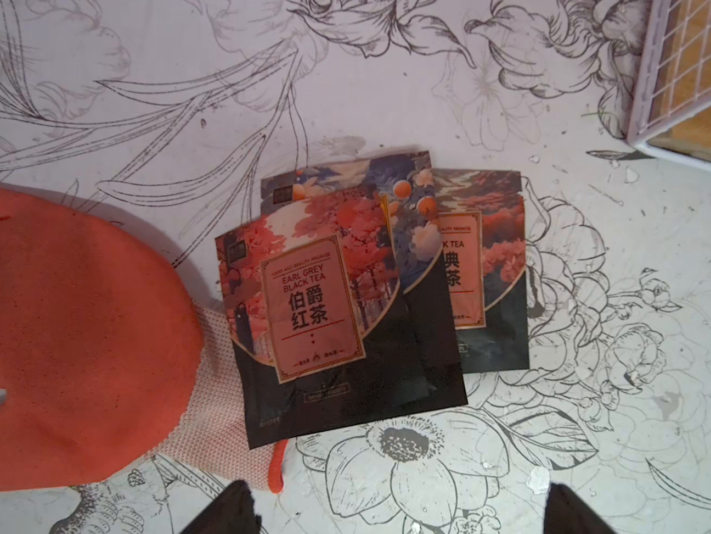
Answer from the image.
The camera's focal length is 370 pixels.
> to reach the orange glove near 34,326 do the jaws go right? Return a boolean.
false
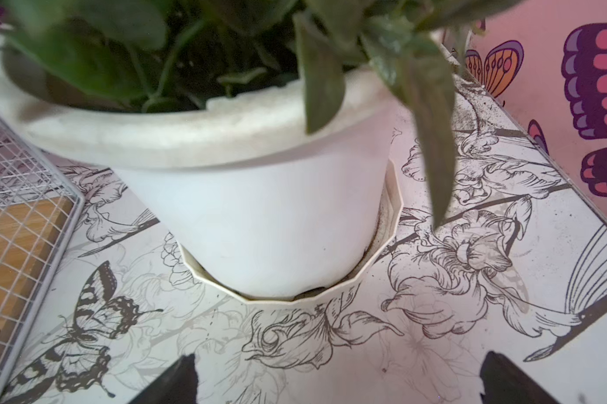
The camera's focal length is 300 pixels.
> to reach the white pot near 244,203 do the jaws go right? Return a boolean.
false
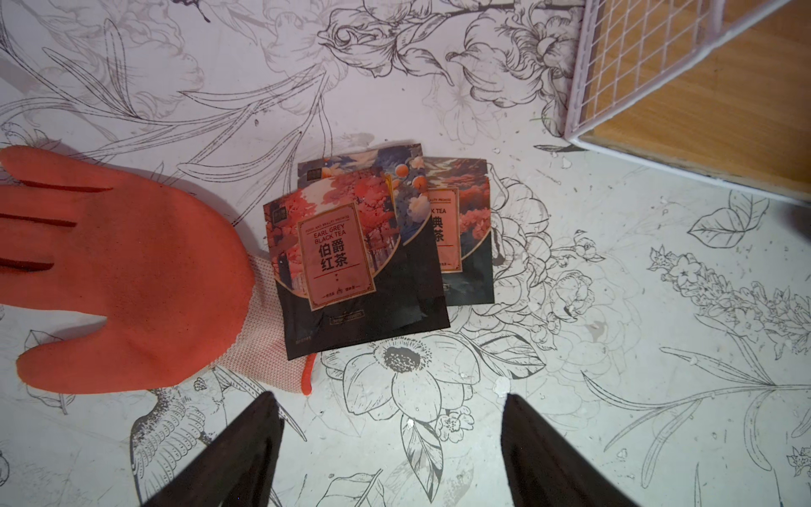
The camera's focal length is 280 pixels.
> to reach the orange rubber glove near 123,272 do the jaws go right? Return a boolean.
false
